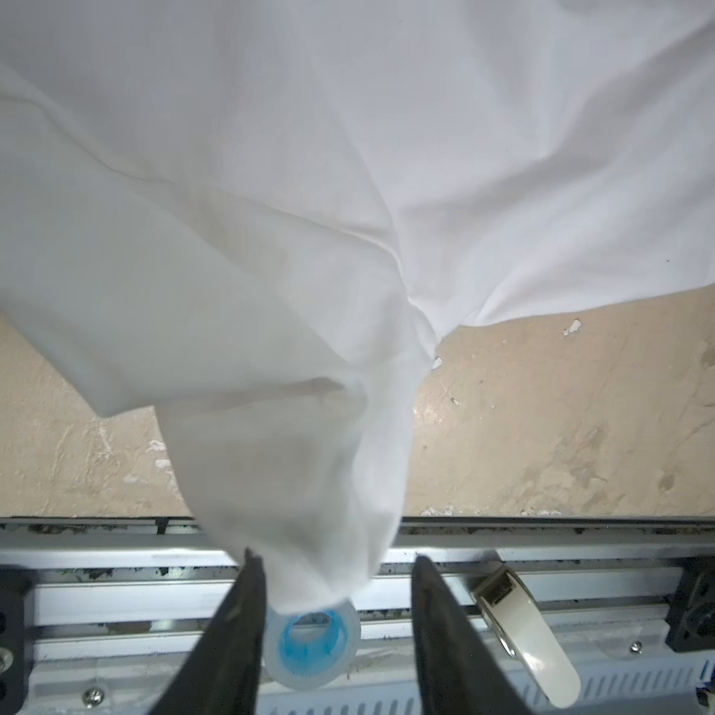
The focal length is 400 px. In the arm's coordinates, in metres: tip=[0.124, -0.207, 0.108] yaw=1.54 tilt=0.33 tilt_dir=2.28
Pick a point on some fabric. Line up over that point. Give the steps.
Fabric: pixel (235, 195)
Going straight down, the gripper lands at: (282, 409)
Offset right in the image ≈ -0.016 m
Offset up in the image ≈ 0.089 m
Image right, in the arm's axes = (cos(yaw), sin(yaw)) = (cos(1.54), sin(1.54)) = (0.031, 1.000)
Image up, in the arm's axes = (-sin(yaw), cos(yaw)) = (-1.000, 0.031)
Move = offset right · image right + offset up · image up = -0.016 · (0.031, 1.000) + 0.089 · (-1.000, 0.031) = (-0.089, -0.013) m
Target = tip + move = (0.124, -0.207) + (-0.089, -0.013) = (0.035, -0.220) m
Length of the move = √((-0.089)² + (-0.013)²) = 0.090 m
Already lined up (within 0.02 m)? 0.090 ≥ 0.02, so no
